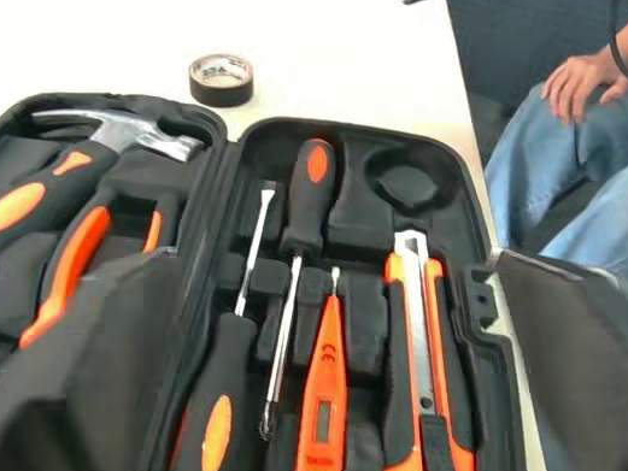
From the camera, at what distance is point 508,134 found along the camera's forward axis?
876 millimetres

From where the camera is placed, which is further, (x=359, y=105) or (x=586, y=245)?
(x=586, y=245)

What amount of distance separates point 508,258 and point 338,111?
10.88 inches

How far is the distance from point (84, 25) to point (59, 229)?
24.5 centimetres

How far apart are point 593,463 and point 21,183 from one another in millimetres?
271

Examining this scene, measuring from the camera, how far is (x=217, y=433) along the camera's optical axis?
17.6 centimetres

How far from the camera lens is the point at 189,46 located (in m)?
0.391

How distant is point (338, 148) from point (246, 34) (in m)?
0.179

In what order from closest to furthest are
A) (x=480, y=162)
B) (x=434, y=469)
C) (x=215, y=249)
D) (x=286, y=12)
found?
(x=434, y=469) → (x=215, y=249) → (x=480, y=162) → (x=286, y=12)

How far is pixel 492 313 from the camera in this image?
22.2 centimetres

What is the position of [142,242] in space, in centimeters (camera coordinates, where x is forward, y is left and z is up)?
(24.0, 8.7, -0.4)

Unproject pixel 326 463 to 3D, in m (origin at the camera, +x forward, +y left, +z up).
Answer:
(0.176, -0.004, -0.085)

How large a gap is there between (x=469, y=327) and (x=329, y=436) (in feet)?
0.271

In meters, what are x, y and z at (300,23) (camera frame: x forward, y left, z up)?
(0.434, 0.012, 0.194)

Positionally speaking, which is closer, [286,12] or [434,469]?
[434,469]

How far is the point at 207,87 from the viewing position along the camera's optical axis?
343mm

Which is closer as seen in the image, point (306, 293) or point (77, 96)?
point (306, 293)

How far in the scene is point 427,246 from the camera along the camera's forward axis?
26.0cm

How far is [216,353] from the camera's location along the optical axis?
20.0 centimetres

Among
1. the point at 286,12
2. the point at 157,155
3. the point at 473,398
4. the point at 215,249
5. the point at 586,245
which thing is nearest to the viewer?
the point at 473,398

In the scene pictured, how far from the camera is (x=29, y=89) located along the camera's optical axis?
335 millimetres

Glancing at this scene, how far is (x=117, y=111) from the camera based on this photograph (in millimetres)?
299
